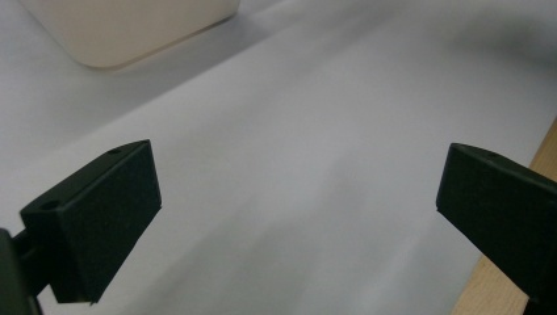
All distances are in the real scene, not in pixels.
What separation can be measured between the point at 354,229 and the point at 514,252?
0.075 m

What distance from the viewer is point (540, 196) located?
0.061m

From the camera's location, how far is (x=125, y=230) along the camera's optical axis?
0.074 m

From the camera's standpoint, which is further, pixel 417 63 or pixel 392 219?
pixel 417 63

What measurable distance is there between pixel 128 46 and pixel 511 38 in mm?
318

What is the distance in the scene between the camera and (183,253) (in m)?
0.125

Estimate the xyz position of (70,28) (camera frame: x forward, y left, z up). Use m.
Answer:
(0.157, 0.116, 0.072)

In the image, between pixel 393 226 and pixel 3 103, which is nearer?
pixel 393 226

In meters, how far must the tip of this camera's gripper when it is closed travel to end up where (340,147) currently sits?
0.062

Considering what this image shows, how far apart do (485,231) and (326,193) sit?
8.0cm

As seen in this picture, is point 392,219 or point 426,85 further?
point 426,85

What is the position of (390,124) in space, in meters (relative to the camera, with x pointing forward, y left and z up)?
(0.182, -0.072, 0.022)

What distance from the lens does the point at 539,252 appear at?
0.062 metres

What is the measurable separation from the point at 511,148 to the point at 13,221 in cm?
27.3

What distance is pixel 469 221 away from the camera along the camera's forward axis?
3.12 inches

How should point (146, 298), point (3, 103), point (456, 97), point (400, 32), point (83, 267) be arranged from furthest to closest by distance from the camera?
point (400, 32) > point (456, 97) > point (3, 103) > point (146, 298) > point (83, 267)

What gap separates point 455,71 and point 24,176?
28.6 cm

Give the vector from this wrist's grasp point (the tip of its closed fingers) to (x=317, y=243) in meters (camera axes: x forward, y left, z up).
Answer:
(0.022, -0.008, -0.038)

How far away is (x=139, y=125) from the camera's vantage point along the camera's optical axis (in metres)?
0.164

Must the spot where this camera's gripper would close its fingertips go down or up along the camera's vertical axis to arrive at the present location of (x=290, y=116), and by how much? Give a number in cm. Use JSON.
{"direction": "up", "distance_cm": 2.8}

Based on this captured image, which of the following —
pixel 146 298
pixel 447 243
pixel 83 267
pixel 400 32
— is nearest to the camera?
pixel 83 267

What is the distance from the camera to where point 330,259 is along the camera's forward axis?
0.130 metres

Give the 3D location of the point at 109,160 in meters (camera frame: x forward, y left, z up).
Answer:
(0.074, 0.044, -0.001)

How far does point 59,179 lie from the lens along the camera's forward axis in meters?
0.140

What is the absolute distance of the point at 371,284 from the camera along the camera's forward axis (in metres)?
0.125

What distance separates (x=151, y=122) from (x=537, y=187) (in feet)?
0.554

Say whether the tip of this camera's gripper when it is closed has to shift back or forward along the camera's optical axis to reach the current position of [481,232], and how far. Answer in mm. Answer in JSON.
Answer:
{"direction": "back", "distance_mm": 36}
